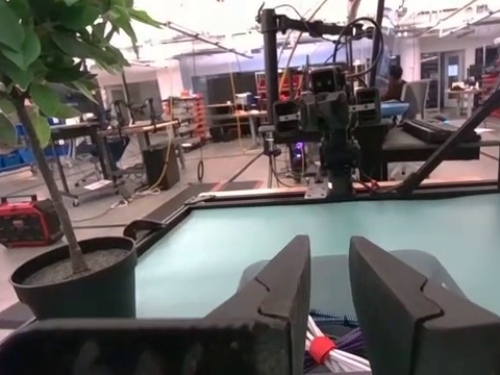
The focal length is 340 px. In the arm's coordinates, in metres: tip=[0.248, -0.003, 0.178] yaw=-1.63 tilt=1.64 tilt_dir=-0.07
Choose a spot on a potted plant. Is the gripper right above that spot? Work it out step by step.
Potted plant: pixel (31, 38)
Spot straight below the gripper: below the image
Offset right in the image ~ -0.207 m
Offset up in the image ~ 0.178 m
Image right, in the arm's axes = (cos(yaw), sin(yaw)) = (cos(-1.63), sin(-1.63)) = (-0.059, -0.998)
Image up, in the arm's axes = (-sin(yaw), cos(yaw)) = (0.998, -0.059)
Move = offset right * image right + offset up * image up = -0.207 * (-0.059, -0.998) + 0.178 * (0.998, -0.059) = (0.190, 0.196) m
Target = tip + move = (0.248, -0.003) + (0.190, 0.196) = (0.438, 0.193) m
Length of the move = sqrt(0.190**2 + 0.196**2) = 0.273 m
Lined up (within 0.02 m)? 0.273 >= 0.02, so no
